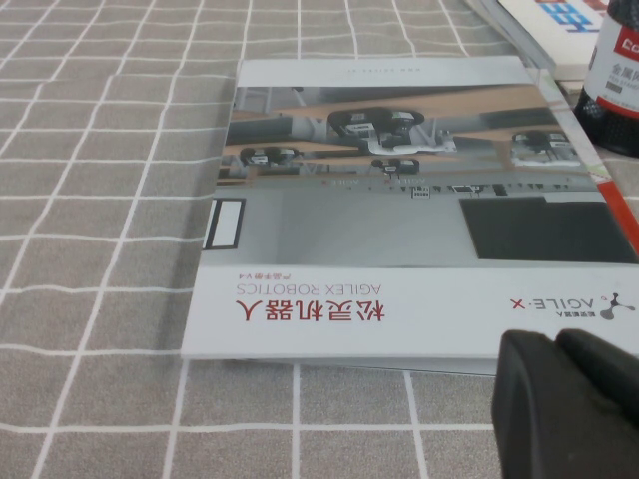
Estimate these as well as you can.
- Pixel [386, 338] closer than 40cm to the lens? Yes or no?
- yes
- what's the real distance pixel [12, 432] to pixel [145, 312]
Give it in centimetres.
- 7.6cm
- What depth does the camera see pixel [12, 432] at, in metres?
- 0.251m
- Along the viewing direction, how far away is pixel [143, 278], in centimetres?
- 31.5cm
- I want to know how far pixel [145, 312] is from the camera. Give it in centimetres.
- 29.7cm
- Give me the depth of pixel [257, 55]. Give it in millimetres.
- 517mm
